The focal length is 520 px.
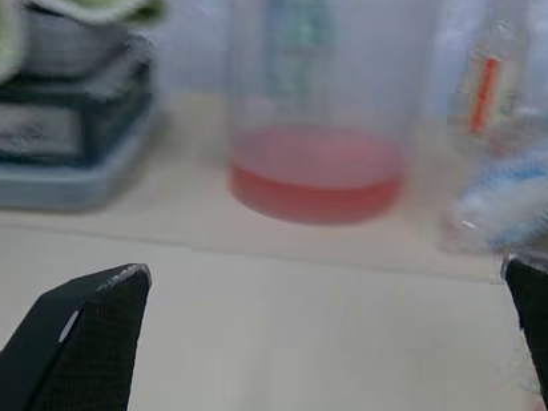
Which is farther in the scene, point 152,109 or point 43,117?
point 152,109

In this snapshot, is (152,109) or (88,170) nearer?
(88,170)

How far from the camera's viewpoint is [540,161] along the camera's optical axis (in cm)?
35.0

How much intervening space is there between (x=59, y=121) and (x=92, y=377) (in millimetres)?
374

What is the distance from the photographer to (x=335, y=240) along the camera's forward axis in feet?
1.29

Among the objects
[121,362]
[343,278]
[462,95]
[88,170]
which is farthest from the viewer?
[462,95]

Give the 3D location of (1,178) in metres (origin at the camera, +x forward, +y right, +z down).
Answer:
(0.389, -0.201, -0.020)

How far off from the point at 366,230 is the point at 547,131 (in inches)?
5.98

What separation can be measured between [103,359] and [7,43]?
1.256 ft

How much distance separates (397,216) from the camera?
428mm

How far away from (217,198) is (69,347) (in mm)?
375

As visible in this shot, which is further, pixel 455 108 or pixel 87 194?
pixel 455 108

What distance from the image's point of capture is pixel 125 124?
1.639ft

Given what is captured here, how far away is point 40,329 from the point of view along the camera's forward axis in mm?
69

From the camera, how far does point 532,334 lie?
0.302 feet

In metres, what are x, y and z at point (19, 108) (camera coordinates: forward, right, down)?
(0.400, -0.193, -0.073)

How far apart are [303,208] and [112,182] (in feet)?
0.54

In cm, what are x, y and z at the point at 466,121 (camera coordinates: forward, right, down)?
(54.5, 19.9, -8.7)

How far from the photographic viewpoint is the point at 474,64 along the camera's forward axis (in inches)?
21.77

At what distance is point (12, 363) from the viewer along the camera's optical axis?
6.3 centimetres

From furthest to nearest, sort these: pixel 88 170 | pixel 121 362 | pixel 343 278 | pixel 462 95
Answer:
pixel 462 95, pixel 88 170, pixel 343 278, pixel 121 362

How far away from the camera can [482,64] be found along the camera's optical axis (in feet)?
1.79

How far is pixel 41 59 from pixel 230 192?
178mm
